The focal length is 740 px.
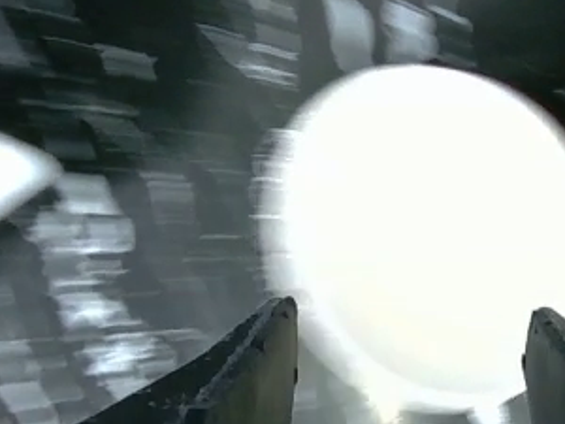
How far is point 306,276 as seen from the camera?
0.905 ft

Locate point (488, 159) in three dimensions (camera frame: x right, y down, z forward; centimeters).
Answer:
(6.5, -1.7, 22.6)

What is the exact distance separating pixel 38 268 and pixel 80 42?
5.68 inches

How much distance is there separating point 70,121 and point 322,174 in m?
0.22

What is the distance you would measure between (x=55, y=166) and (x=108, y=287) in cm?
7.5

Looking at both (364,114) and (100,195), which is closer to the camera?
(364,114)

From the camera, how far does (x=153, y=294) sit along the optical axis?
423 mm

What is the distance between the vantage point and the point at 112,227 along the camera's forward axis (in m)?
0.43

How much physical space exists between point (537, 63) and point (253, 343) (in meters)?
0.20

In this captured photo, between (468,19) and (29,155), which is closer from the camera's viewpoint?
(468,19)

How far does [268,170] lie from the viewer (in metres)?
0.36

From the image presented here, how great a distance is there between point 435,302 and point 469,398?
1.38 inches

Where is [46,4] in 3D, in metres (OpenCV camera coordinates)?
(-0.125, -0.112, 0.428)

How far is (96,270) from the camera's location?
0.45m

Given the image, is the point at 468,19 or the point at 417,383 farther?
the point at 468,19

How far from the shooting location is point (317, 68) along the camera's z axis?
332mm

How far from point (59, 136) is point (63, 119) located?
1.1cm

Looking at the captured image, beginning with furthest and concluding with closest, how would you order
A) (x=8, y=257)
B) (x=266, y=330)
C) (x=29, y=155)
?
(x=8, y=257)
(x=29, y=155)
(x=266, y=330)

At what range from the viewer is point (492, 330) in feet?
0.77

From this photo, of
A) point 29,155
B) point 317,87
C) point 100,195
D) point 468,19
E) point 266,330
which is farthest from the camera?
point 100,195

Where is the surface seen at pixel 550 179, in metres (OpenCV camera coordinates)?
(0.081, -0.010, 0.213)

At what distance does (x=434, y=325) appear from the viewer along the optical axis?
0.25 m

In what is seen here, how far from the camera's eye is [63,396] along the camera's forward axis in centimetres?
49.1
